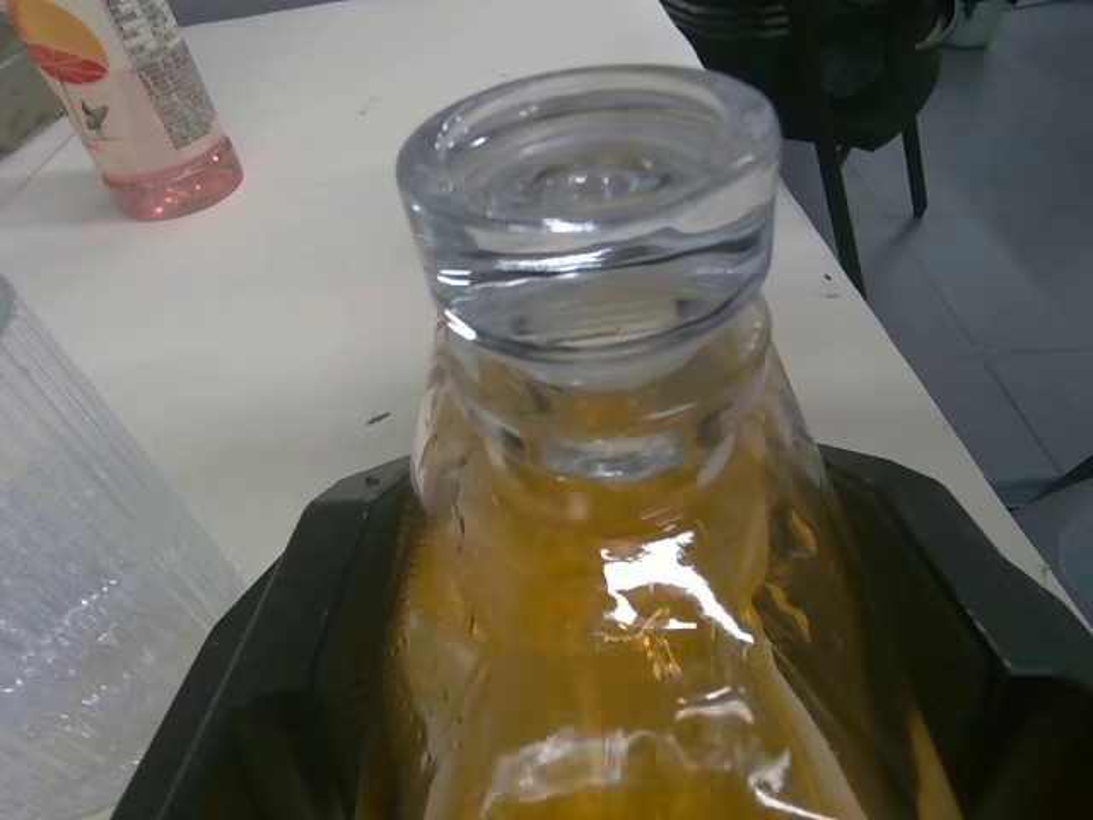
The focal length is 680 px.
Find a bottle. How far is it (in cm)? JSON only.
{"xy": [115, 60], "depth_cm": 28.6}
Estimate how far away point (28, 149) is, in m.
0.414
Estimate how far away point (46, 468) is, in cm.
10.6
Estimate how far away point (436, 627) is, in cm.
6.9
